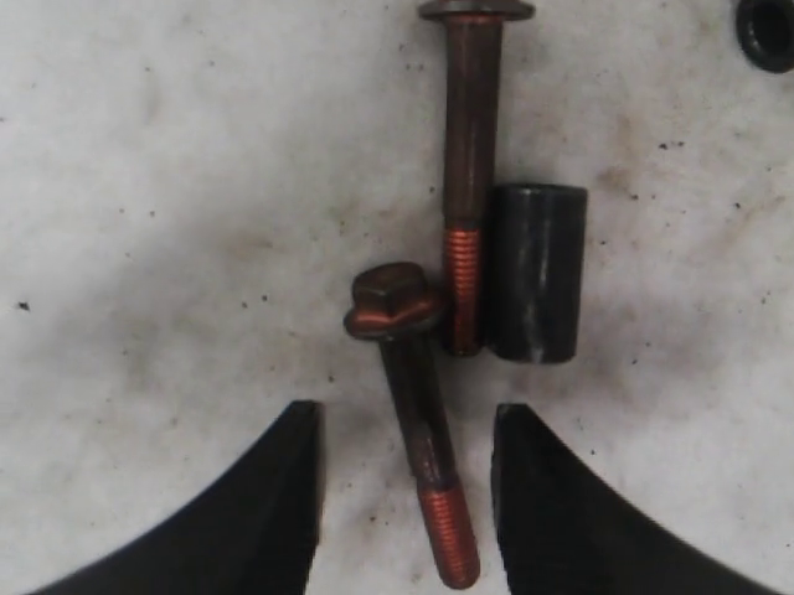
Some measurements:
Prompt: Confirm or deny: the sleeve at (536,274) is wider than 30mm.
Response: No

Prompt: Could you tell me how long the sleeve at (536,274) is in the real world?
Response: Probably 34mm.

Prompt: The sleeve at (536,274) from the bolt at (422,434), distance?
Response: Straight line: 40mm.

Prompt: Report the depth value at the bolt at (422,434).
Response: Roughly 125mm.

